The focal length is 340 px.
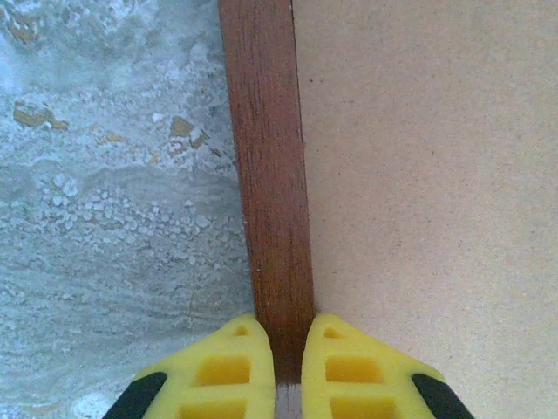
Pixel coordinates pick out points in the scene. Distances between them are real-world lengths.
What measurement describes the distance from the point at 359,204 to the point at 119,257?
0.222ft

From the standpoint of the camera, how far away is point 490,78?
0.095m

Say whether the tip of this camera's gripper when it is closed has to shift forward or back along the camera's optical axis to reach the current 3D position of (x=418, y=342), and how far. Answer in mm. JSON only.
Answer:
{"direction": "forward", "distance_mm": 18}

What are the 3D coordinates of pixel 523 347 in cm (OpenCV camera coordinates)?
(8.4, 4.8, 11.8)

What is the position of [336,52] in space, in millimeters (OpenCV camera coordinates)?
(14, -41, 88)

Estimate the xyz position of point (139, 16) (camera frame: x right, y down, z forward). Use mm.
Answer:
(-34, -46, 80)

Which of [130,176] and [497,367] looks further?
[497,367]

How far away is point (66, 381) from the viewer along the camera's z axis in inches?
3.80

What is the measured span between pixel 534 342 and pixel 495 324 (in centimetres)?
1.8

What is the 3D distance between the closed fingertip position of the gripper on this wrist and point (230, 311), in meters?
0.019

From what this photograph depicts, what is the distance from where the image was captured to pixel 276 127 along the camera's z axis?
0.075 meters

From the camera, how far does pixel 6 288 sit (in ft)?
0.291

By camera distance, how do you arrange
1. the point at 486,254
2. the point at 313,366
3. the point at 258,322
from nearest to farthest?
the point at 313,366 → the point at 258,322 → the point at 486,254

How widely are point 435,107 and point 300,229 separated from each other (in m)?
0.053

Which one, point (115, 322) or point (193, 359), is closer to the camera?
point (193, 359)

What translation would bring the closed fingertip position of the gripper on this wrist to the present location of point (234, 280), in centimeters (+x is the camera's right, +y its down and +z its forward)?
(-1.5, -1.5, 0.4)

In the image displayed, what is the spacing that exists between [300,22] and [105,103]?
2.05 inches

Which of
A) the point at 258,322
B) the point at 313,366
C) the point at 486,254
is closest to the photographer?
the point at 313,366

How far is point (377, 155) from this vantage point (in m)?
0.096

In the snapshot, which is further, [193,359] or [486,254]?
[486,254]

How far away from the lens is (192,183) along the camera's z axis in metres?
0.090

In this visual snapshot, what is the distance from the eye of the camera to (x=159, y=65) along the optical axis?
83 millimetres

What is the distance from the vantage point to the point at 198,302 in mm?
97

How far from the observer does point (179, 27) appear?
81 mm

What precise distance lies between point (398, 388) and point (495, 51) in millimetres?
91

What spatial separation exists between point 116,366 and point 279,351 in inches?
2.20

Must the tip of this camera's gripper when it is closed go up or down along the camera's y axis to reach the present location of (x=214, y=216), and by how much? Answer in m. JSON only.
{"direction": "up", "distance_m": 0.033}
